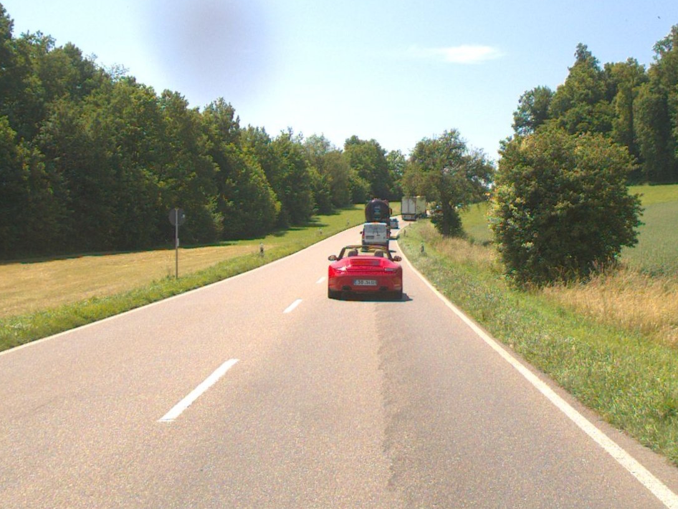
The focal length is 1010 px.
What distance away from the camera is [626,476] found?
21.4 ft

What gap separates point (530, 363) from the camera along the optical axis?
12.4m

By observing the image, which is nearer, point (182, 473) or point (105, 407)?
point (182, 473)

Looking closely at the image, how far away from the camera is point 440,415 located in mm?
8904

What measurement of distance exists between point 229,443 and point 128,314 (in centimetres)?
1427

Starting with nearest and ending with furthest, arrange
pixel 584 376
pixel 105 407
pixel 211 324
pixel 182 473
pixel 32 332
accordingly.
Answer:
pixel 182 473 < pixel 105 407 < pixel 584 376 < pixel 32 332 < pixel 211 324

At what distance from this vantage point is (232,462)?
715 cm

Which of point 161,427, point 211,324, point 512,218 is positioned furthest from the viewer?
point 512,218

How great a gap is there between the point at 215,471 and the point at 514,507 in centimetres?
207

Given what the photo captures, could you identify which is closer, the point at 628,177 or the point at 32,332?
the point at 32,332

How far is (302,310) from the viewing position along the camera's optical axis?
21.1m

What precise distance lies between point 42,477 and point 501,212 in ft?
94.0

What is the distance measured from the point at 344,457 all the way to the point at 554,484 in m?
1.53

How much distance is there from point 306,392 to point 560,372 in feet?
9.47

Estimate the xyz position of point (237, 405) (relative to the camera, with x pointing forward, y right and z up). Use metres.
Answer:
(9.49, -0.94, -1.34)

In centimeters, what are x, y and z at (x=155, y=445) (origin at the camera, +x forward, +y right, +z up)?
(768, -138, -137)

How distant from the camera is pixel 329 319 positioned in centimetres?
1872

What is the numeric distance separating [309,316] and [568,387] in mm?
9563

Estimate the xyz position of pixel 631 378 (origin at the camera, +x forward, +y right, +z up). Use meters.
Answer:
(9.61, 2.83, -1.14)

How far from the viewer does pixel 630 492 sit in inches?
240

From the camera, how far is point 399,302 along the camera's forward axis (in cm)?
2337

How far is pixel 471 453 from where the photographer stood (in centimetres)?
734

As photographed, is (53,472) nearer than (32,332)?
Yes
